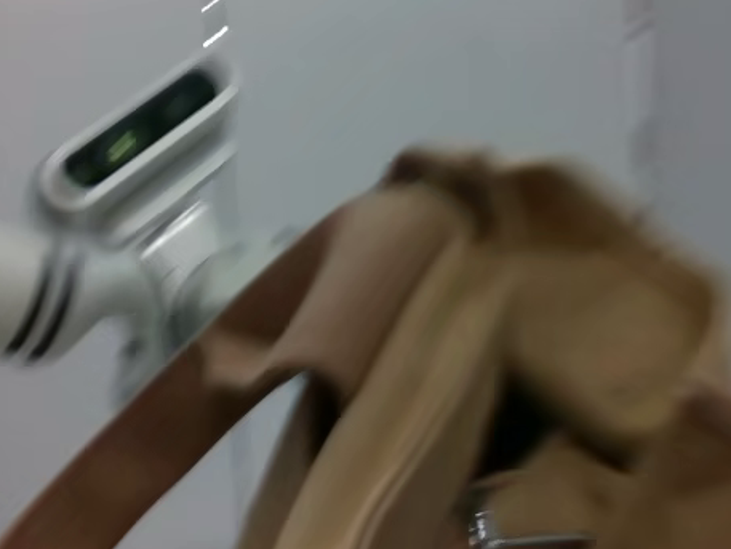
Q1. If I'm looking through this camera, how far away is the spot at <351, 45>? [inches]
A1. ~35.6 inches

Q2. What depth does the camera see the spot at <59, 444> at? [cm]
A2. ~88.8 centimeters

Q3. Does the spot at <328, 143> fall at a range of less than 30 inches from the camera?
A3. No

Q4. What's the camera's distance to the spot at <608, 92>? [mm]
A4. ~975 millimeters

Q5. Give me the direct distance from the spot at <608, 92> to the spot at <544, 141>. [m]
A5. ~0.086 meters

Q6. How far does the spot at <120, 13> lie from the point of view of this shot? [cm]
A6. ~85.0 centimeters

